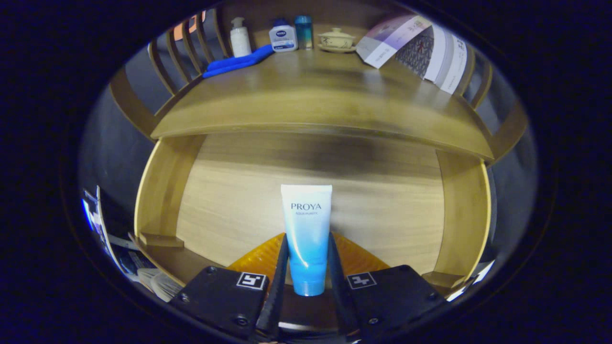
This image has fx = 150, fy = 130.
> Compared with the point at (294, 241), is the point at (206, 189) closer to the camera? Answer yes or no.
No
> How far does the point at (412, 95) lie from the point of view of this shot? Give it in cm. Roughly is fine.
14 centimetres
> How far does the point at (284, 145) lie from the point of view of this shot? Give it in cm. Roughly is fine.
25 centimetres
